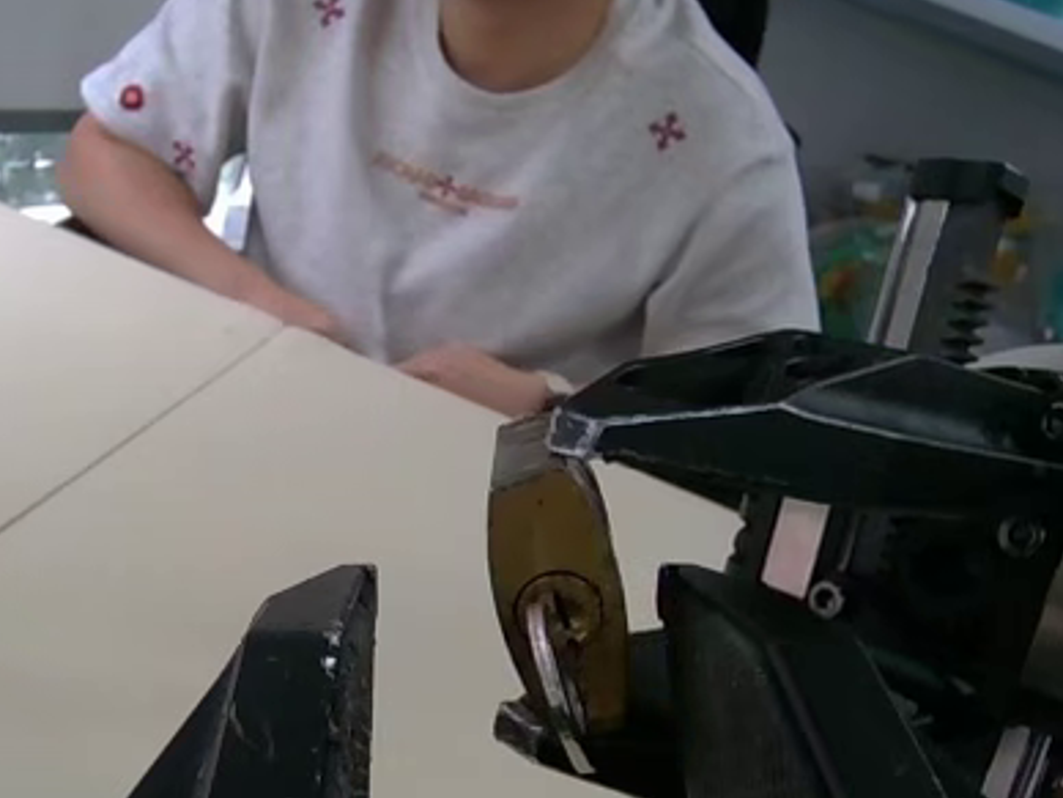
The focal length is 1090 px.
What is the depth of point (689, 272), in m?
0.825
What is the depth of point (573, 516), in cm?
9.9
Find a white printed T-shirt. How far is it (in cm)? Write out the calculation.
Position in the image: (601, 218)
Edges: (87, 99), (795, 177)
Size in the image = √((795 - 87)² + (177 - 99)²) = 712 px
Real size ≈ 56.5 cm
Depth = focal length × real size / size in the image = 1090 × 56.5 / 712 = 86.5 cm
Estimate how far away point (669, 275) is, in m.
0.834
